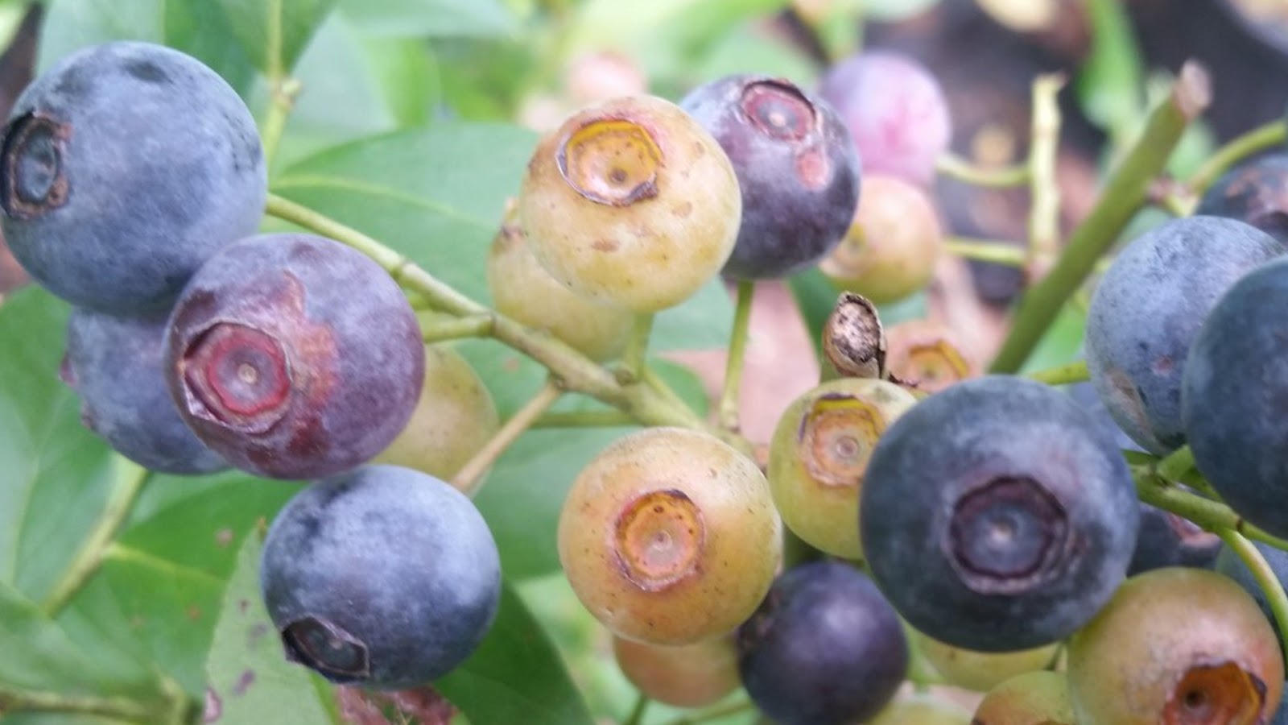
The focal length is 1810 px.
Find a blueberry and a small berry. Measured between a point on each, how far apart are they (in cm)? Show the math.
Blueberry: at (998, 515), depth ≈ 8.7 cm
Small berry: at (381, 577), depth ≈ 10.1 cm
Difference in the image plane ≈ 3.2 cm
Depth difference = 10.1 − 8.7 = 1.4 cm
Distance = √(difference in the image plane² + depth difference²) = √(3.2² + 1.4²) = 3.5 cm
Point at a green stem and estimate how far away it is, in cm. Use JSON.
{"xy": [501, 329], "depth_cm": 11.2}
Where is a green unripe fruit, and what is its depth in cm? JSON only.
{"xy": [631, 204], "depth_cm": 10.5}
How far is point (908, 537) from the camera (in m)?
0.088
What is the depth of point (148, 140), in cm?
10.3
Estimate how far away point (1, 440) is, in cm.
13.9
